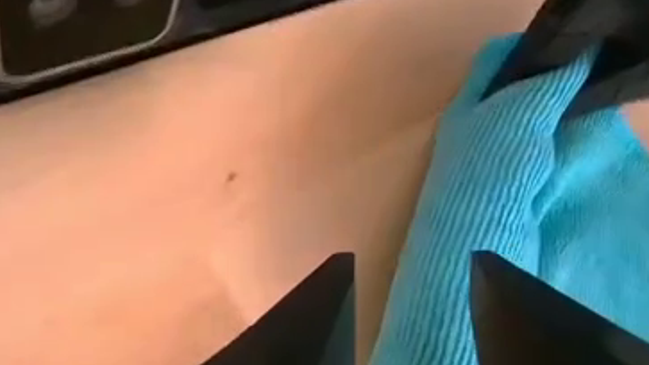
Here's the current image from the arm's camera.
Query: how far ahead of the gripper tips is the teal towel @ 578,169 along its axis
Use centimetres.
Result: ~9.2 cm
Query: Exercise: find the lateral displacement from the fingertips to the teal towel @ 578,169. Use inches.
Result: 2.6 in to the right
